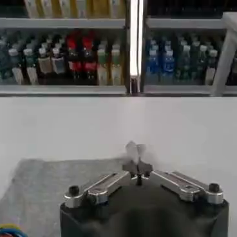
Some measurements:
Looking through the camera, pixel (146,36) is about 91.6 centimetres away.
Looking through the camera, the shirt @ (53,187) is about 20.6 centimetres away.
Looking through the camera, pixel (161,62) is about 105.4 centimetres away.
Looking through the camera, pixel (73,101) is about 31.8 centimetres away.
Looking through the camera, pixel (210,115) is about 28.8 centimetres away.
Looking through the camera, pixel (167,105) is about 30.6 centimetres away.
